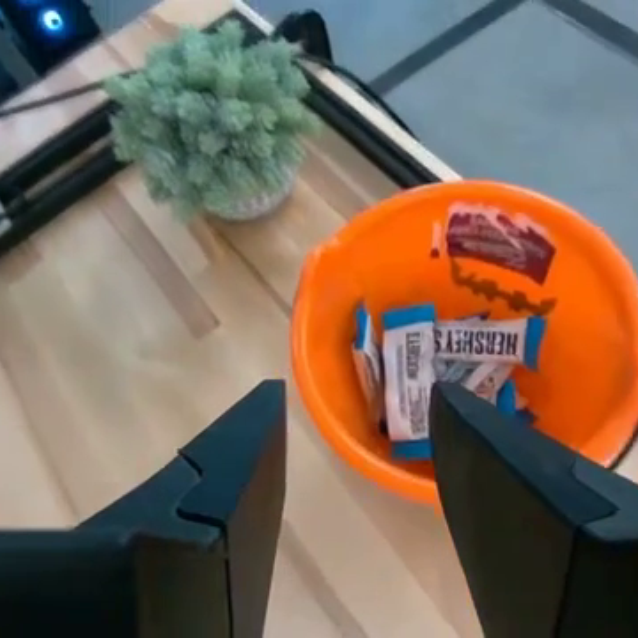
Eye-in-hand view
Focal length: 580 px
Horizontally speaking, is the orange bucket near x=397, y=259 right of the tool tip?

Yes

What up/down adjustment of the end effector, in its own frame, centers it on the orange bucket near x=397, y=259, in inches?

down: 1.4

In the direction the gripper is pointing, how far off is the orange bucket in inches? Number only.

9.4

